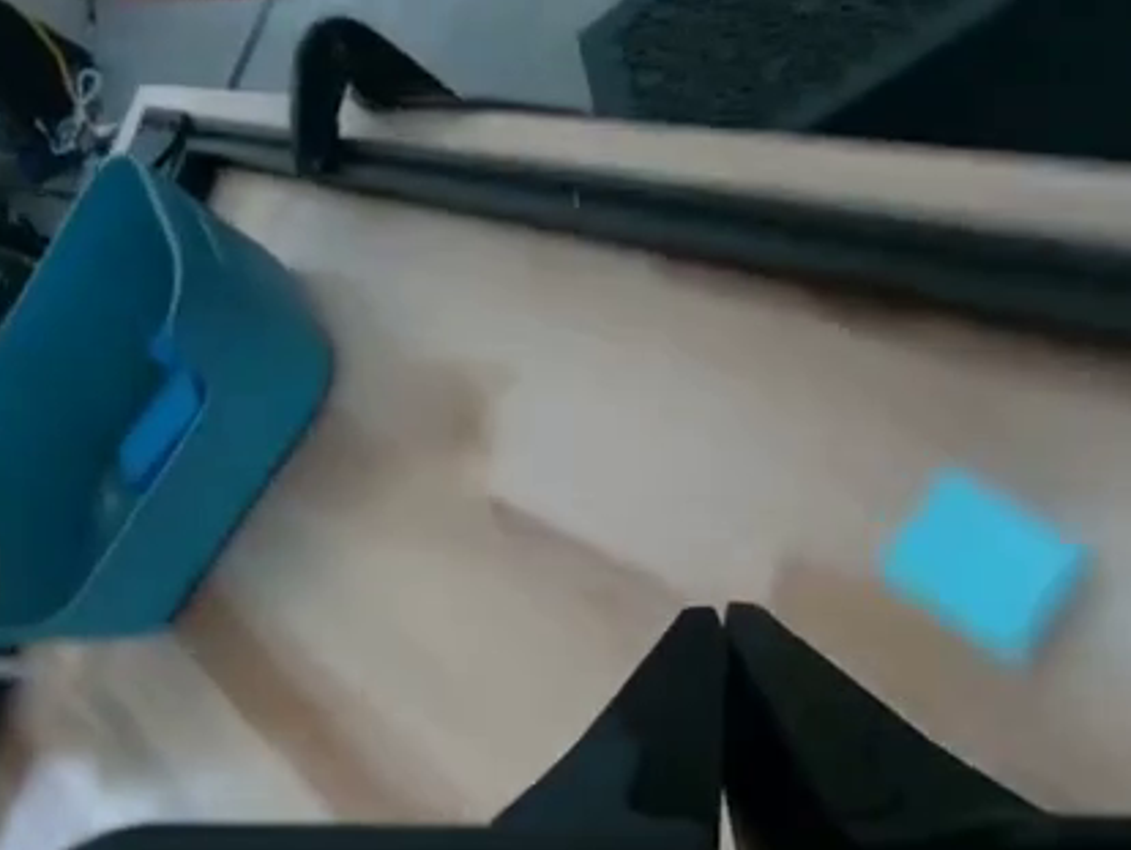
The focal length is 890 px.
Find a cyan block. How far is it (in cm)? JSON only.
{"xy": [984, 567], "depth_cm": 21.0}
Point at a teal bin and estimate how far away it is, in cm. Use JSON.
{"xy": [189, 299], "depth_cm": 32.6}
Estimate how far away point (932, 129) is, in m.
0.632
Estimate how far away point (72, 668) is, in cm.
46.8
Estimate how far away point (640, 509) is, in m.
0.275
